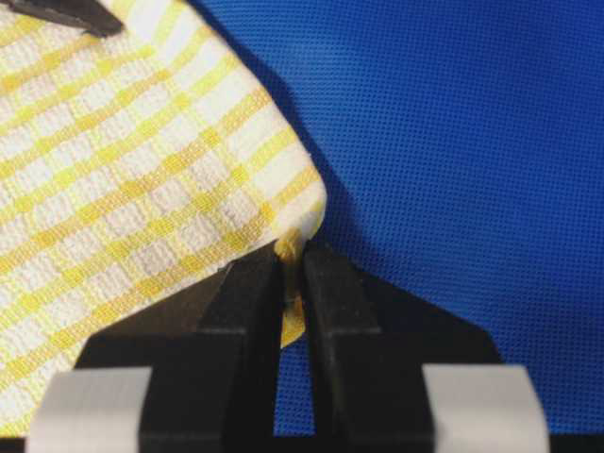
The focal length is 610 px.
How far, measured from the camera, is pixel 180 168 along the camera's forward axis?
0.175 m

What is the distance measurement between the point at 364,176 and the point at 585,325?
0.237 ft

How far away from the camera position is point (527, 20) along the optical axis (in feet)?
0.600

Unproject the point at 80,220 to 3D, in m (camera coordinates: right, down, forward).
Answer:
(-0.060, -0.004, 0.171)

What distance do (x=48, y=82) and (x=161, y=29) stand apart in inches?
1.42

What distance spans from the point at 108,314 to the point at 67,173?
0.137ft

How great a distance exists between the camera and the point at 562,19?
0.183 metres

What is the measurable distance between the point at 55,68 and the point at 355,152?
0.091 metres

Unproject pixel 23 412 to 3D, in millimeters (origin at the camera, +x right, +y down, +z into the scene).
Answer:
(-72, 47, 161)

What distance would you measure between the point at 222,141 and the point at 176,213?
0.025 m

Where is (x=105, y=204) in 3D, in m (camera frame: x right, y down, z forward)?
(-0.054, -0.009, 0.172)

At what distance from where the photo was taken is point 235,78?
175mm

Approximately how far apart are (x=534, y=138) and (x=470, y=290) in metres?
0.048

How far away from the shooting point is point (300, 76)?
18.0 cm

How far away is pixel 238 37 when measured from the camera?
0.601 ft

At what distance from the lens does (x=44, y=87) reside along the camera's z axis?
0.177 meters

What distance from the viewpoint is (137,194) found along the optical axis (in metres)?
0.173

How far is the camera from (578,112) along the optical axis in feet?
0.578
